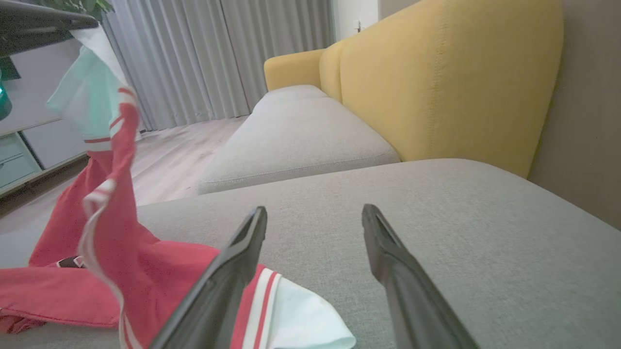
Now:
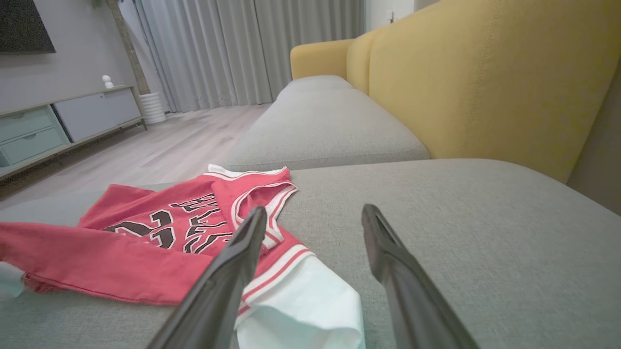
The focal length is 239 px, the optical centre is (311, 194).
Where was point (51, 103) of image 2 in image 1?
[19, 131]
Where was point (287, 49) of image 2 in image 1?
[260, 62]
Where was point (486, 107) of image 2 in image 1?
[445, 110]
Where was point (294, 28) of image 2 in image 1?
[266, 42]
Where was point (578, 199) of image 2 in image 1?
[529, 190]
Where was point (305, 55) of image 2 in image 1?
[279, 66]
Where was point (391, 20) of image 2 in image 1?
[358, 29]
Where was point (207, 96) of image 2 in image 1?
[183, 112]
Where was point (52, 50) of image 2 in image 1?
[17, 76]
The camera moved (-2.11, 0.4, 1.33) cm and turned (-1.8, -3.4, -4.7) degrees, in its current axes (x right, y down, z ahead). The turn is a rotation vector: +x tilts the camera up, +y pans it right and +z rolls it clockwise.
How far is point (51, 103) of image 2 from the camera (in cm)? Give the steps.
In image 1: (19, 131)
Lens distortion: too large to triangulate
Estimated depth ≈ 169.1 cm
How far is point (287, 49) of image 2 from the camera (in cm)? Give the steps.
In image 1: (260, 62)
Lens distortion: small
Without the rotation = (260, 62) rotated by (1.8, 3.4, 4.7) degrees = (285, 50)
Disparity in x = 285 - 287 = -2 px, too small to triangulate
Estimated depth ≈ 322.8 cm
